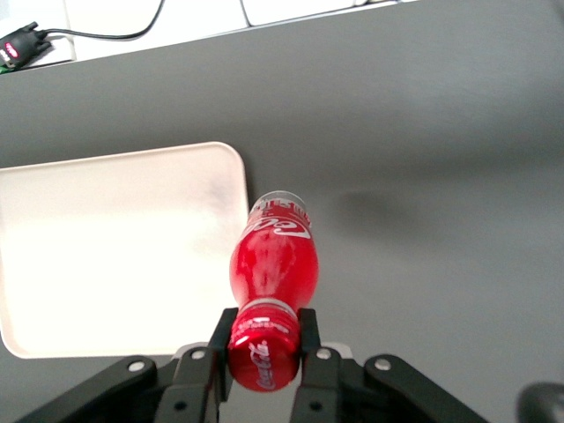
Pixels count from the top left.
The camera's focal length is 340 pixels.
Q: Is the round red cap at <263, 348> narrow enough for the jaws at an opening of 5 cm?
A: Yes
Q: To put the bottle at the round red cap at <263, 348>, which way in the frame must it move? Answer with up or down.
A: down
